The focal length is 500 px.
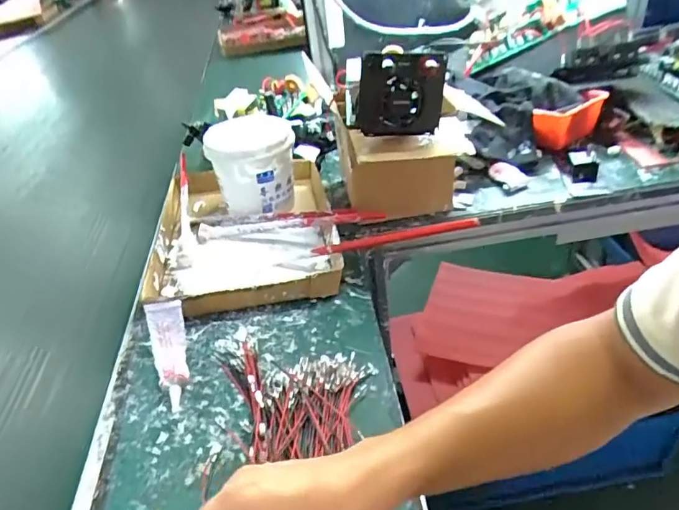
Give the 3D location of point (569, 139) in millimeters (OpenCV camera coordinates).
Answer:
(355, -179, 769)

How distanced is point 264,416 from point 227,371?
3.24 inches

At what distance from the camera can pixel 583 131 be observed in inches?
30.87

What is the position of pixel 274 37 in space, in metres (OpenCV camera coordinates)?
(-0.266, -0.889, 2.036)

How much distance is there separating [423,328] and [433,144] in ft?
1.878

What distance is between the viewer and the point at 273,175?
708 millimetres

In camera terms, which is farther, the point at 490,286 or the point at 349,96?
the point at 490,286

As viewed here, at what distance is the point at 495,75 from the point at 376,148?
377mm

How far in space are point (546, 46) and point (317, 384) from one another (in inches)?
26.67

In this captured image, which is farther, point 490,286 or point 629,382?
point 490,286

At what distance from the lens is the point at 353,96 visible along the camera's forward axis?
64.9cm

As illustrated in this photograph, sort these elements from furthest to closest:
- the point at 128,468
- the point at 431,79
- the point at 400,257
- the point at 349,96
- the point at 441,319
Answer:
the point at 441,319, the point at 400,257, the point at 349,96, the point at 431,79, the point at 128,468

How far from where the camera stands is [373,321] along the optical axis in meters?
0.547

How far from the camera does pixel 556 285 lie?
1131mm

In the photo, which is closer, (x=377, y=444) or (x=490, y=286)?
(x=377, y=444)

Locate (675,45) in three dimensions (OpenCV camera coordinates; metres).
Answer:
(0.575, -0.359, 0.852)

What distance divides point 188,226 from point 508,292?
77.0cm

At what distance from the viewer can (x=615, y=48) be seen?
757 millimetres

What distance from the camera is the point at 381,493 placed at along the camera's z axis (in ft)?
0.968

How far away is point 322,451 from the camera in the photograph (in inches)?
16.66

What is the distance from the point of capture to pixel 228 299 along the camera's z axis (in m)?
0.577

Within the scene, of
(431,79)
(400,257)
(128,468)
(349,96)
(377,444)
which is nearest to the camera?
(377,444)

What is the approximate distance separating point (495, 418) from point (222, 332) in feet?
1.077
